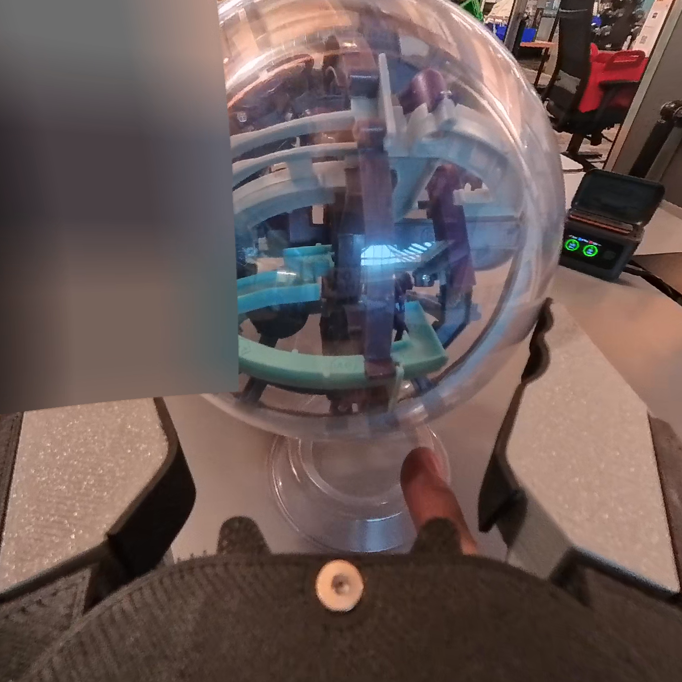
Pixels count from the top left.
<question>Measure how much further back the point at <240, 498> is relative to the point at <587, 457>. I need it in cm. Roughly is fine. Return JSON.</question>
<answer>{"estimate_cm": 15}</answer>
<question>Work out which of the point at <278, 24> and the point at <313, 651> is closer to the camera. Return JSON.</question>
<answer>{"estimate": "point at <313, 651>"}</answer>
<question>Is the point at <261, 443> nearer than 17 cm to the camera or not? Return JSON.</question>
<answer>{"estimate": false}</answer>
<question>How far does the point at <29, 507> lie from the point of view of this shot in cm? Roughly is fine. Return JSON.</question>
<answer>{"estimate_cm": 6}</answer>
